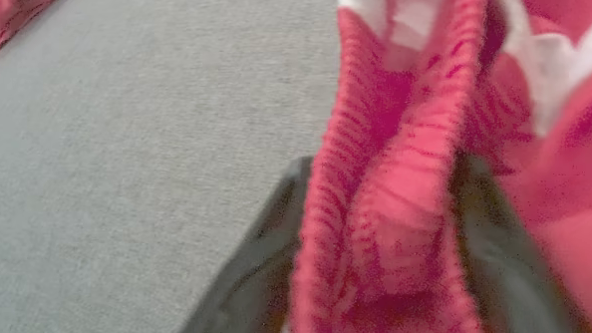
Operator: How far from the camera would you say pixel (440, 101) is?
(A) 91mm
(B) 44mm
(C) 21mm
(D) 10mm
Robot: A
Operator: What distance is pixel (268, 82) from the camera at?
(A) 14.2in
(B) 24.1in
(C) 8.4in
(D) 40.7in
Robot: C
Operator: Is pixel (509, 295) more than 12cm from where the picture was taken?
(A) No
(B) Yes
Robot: A
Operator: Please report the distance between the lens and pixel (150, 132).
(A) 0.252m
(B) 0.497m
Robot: A
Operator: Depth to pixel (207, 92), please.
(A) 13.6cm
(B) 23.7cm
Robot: B
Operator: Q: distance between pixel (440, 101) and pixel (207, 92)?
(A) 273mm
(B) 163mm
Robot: B
